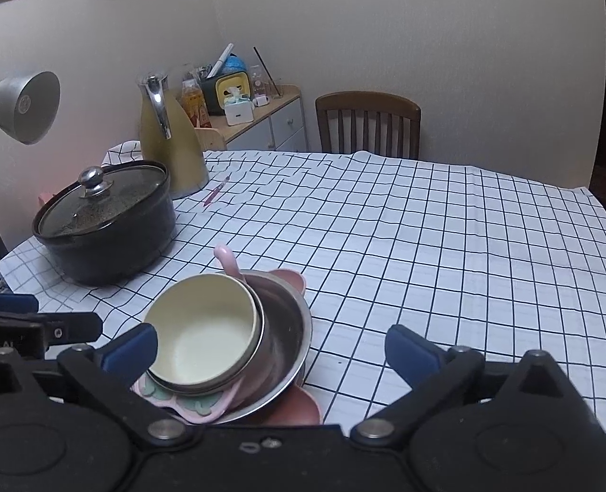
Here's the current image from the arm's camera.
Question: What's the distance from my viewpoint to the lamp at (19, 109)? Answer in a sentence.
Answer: Along the camera's viewing axis, the lamp at (19, 109) is 0.416 metres out.

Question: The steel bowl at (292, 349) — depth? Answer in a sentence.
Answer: From where the picture was taken, the steel bowl at (292, 349) is about 0.297 metres away.

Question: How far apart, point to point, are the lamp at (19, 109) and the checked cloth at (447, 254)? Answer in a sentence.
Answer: The checked cloth at (447, 254) lies at a distance from the lamp at (19, 109) of about 0.731 metres.

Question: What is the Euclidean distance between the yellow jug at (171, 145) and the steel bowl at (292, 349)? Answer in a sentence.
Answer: The direct distance between the yellow jug at (171, 145) and the steel bowl at (292, 349) works out to 0.559 metres.

